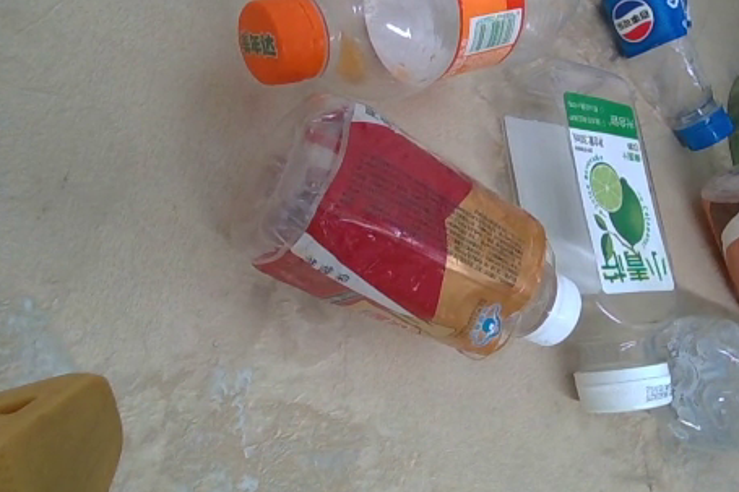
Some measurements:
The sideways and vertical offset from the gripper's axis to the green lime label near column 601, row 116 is 0.083 m to the right and 0.039 m down.
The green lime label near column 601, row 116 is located 0.230 m from the end effector's fingertips.
